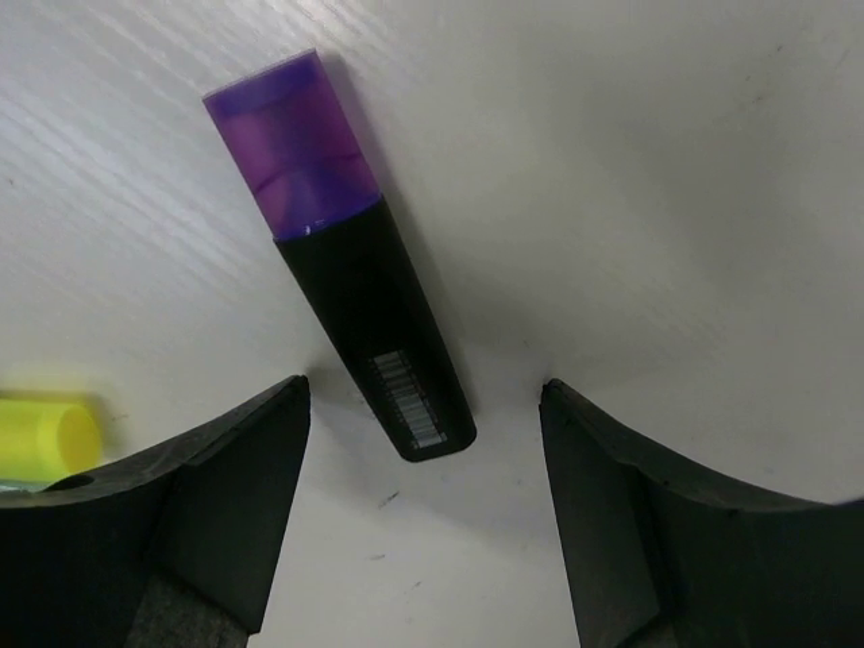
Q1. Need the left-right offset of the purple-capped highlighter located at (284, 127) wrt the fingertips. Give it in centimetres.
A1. I'd say 2.6 centimetres left.

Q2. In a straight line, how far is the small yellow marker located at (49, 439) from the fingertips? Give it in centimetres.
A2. Something like 10.5 centimetres.

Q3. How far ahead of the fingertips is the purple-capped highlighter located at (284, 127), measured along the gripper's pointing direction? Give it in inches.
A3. About 0.6 inches.

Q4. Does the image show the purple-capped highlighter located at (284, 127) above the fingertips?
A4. Yes.

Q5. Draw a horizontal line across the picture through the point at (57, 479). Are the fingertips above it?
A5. Yes.

